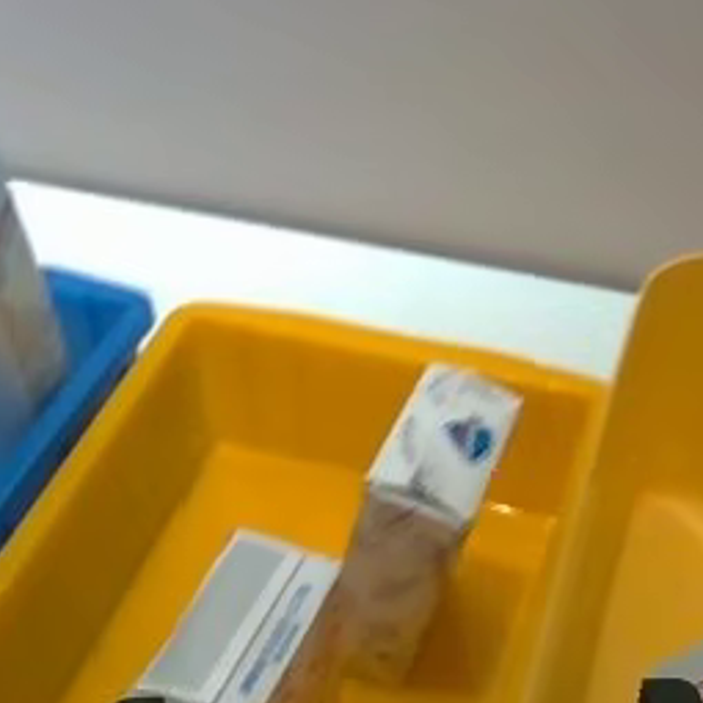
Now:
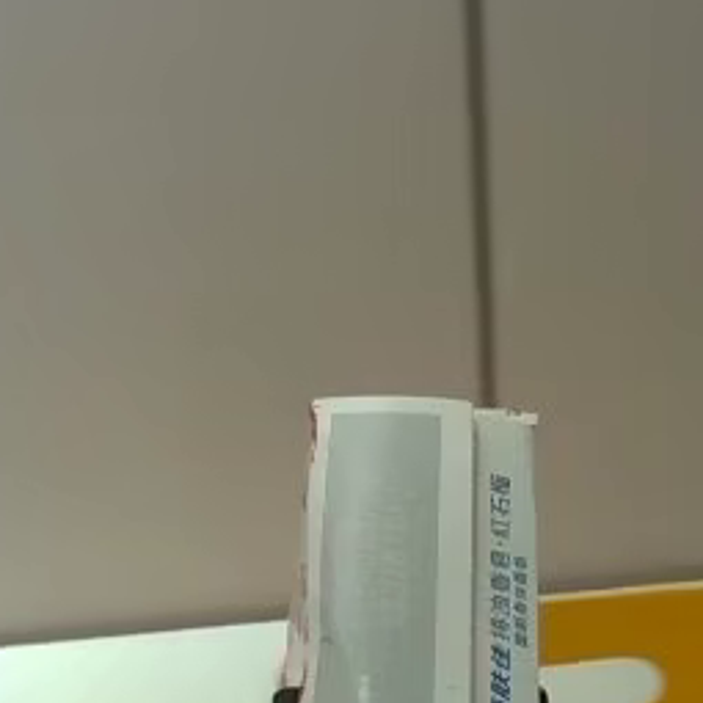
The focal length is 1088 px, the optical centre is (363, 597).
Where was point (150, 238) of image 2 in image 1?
out of view
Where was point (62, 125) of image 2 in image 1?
out of view
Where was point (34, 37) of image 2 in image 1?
out of view
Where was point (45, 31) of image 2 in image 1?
out of view
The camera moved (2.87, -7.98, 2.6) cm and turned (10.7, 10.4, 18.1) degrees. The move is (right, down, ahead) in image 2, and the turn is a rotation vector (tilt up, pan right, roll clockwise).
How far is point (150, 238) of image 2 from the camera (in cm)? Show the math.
Match in image 1: out of view, so can't triangulate
Estimated depth ≈ 40.5 cm
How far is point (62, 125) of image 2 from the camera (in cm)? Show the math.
Match in image 1: out of view, so can't triangulate
Estimated depth ≈ 37.8 cm
